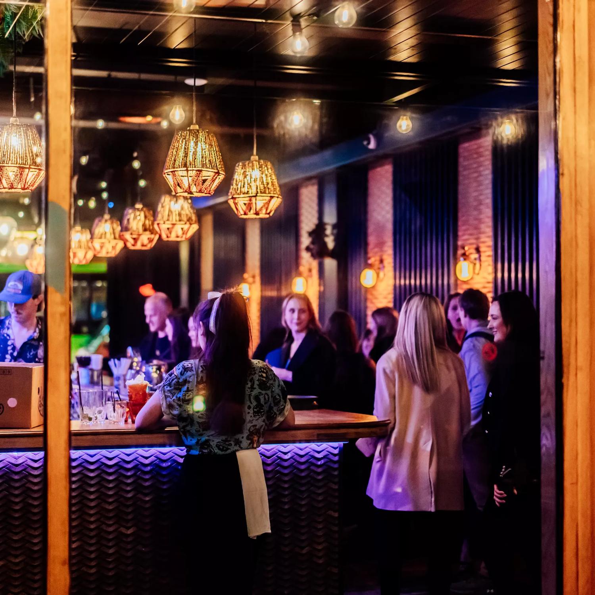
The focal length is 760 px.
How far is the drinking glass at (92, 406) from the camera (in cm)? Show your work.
Edge pixels: (92, 388), (92, 425)
Real size ≈ 17.4 cm
Apparent size = 425 − 388 = 37 px
Depth = focal length × real size ÷ apparent size = 760 × 17.4 ÷ 37 = 357.4 cm
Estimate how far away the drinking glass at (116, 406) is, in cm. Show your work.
Edge pixels: (113, 388), (113, 424)
Real size ≈ 17.0 cm
Apparent size = 424 − 388 = 36 px
Depth = focal length × real size ÷ apparent size = 760 × 17.0 ÷ 36 = 358.9 cm
